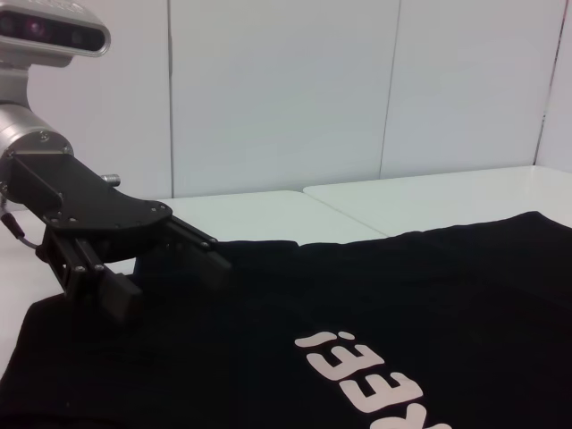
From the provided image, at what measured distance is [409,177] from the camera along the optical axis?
40.27 inches

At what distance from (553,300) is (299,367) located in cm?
29.0

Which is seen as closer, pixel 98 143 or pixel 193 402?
pixel 193 402

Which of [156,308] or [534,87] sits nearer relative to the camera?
[156,308]

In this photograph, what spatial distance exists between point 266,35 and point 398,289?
1.504ft

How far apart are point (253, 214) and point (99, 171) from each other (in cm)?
22.3

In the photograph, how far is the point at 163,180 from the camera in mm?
808

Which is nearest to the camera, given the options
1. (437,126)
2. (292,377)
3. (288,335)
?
(292,377)

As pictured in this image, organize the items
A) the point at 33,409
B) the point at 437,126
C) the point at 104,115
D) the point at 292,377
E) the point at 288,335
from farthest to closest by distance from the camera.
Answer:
1. the point at 437,126
2. the point at 104,115
3. the point at 288,335
4. the point at 292,377
5. the point at 33,409

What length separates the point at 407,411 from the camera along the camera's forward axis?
0.36 m

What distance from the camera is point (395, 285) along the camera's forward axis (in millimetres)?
549

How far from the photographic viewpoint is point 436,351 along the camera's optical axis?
43.3 centimetres

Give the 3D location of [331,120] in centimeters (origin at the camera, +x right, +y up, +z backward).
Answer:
(6.7, 16.1, -90.9)

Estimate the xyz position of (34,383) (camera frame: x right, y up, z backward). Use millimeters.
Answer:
(-169, -110, -359)

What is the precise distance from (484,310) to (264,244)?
9.82 inches

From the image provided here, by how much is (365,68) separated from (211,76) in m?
0.27

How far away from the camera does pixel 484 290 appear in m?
0.55

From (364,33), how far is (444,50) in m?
0.17

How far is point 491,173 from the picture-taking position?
1084 mm

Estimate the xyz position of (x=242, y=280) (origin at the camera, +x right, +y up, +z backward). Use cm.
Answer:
(-4.8, -6.3, -52.9)

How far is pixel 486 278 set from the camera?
58.1 centimetres

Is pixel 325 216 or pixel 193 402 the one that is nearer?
pixel 193 402

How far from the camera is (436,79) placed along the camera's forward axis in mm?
979
